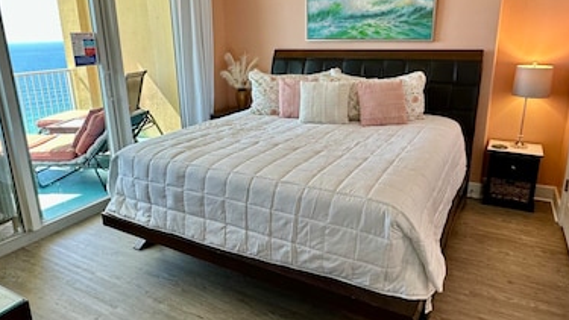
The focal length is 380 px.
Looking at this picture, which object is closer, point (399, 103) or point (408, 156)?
point (408, 156)

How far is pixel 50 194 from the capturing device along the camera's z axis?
347 centimetres

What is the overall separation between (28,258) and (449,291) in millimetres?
2776

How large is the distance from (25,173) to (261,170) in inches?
78.1

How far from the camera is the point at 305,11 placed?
3.73 m

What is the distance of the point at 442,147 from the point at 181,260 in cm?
184

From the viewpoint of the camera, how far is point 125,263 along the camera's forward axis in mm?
2590

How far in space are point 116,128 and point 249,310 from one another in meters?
2.11

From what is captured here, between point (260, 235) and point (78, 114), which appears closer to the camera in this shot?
point (260, 235)

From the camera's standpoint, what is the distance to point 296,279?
189cm

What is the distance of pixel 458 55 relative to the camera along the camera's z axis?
319 cm

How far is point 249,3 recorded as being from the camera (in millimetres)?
4046

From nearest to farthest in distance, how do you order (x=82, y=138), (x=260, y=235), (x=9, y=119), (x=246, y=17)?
1. (x=260, y=235)
2. (x=9, y=119)
3. (x=82, y=138)
4. (x=246, y=17)

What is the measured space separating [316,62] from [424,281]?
8.34 feet

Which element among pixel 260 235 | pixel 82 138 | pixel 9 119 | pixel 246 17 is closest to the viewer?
pixel 260 235

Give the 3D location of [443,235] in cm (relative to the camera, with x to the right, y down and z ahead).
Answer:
(94, 44, 229)

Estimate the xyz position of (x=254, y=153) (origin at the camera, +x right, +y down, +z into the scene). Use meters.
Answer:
(-0.18, -0.04, 2.23)

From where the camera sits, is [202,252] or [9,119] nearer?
[202,252]

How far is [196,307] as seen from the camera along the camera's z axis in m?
2.17

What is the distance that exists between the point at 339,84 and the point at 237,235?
155 cm

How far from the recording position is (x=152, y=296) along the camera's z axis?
2.26m

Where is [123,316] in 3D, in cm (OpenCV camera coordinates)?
(-88, 84, 211)

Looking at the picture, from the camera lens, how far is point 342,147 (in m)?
2.36
